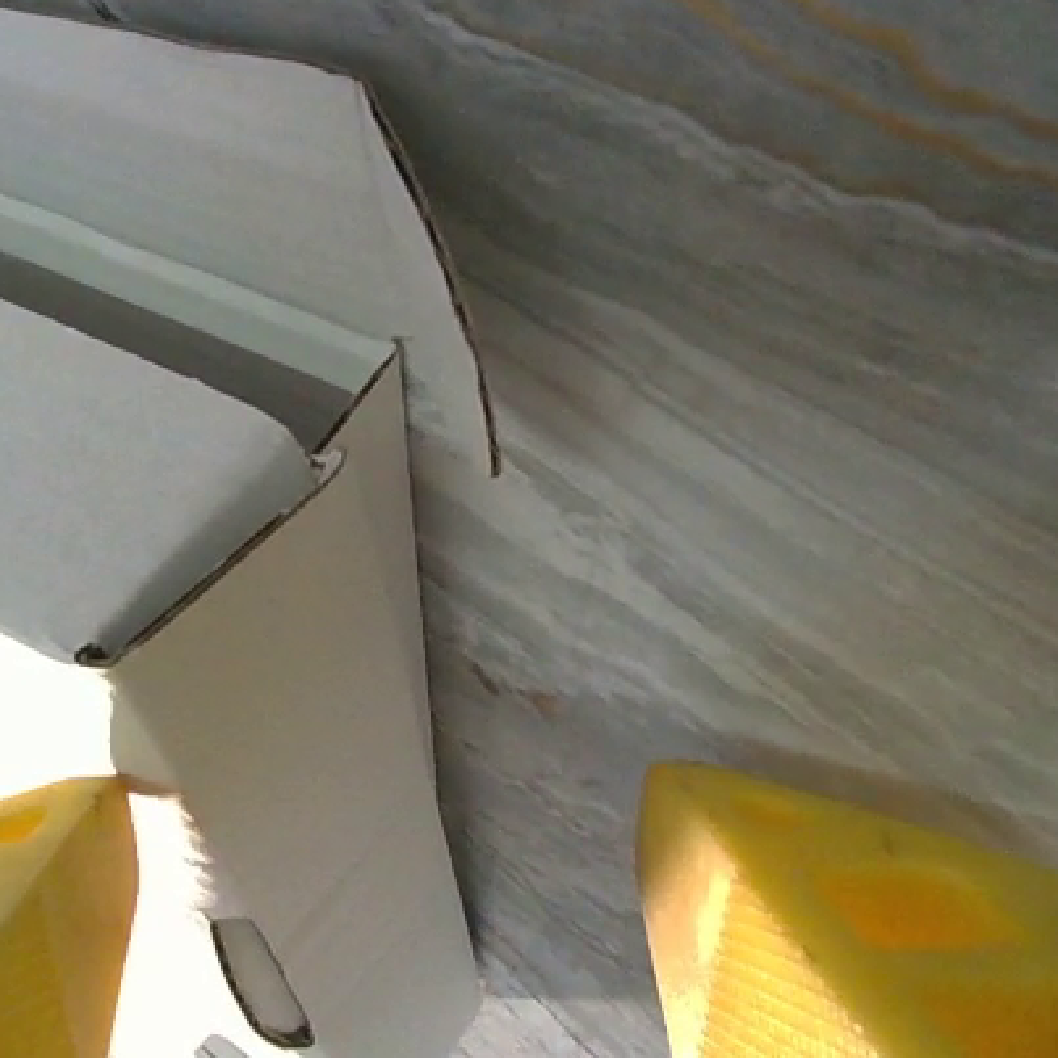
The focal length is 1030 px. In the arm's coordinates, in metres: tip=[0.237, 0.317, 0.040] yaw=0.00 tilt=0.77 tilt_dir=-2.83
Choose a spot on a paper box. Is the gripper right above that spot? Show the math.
Paper box: at (1, 329)
Going straight down, the gripper lands at: (551, 651)
Gap right in the image ≈ -0.053 m
Gap up in the image ≈ 0.031 m
Image right, in the arm's axes = (cos(yaw), sin(yaw)) = (cos(0.00), sin(0.00)) = (1.000, 0.000)
Image up, in the arm's axes = (-sin(yaw), cos(yaw)) = (0.000, 1.000)
Move = gap right × image right + gap up × image up = -0.053 × (1.000, 0.000) + 0.031 × (0.000, 1.000) = (-0.053, 0.031) m
New position = tip + move = (0.237, 0.317) + (-0.053, 0.031) = (0.184, 0.348) m
Length of the move = √((-0.053)² + 0.031²) = 0.061 m
Lined up (within 0.02 m)? 0.061 ≥ 0.02, so no
